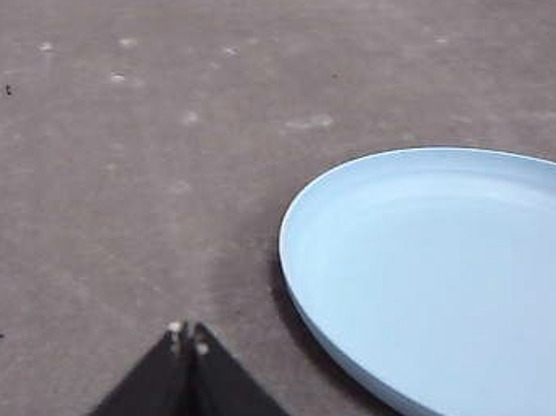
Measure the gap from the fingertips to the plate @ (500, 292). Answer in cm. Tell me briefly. roughly 23.2 cm
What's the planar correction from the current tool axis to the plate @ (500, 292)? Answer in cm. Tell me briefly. It's 13.6 cm to the right and 7.8 cm down.
